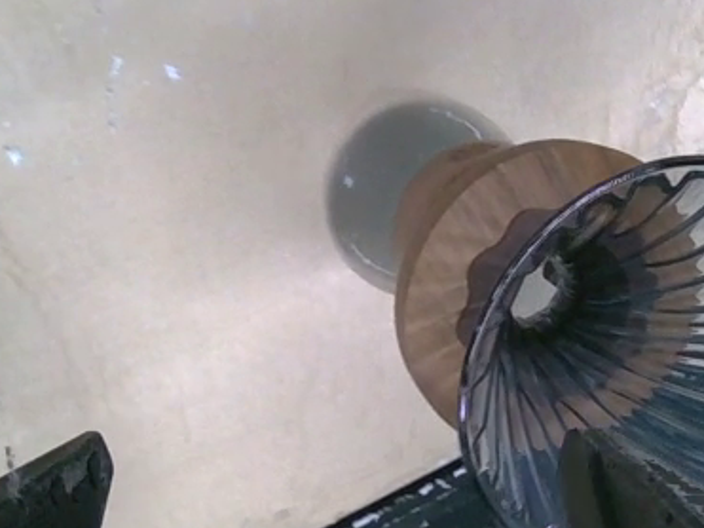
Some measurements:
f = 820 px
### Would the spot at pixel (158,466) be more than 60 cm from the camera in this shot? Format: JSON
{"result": false}

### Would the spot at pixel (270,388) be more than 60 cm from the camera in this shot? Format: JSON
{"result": false}

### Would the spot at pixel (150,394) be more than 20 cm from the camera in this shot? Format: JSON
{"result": true}

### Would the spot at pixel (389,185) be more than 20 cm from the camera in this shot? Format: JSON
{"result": true}

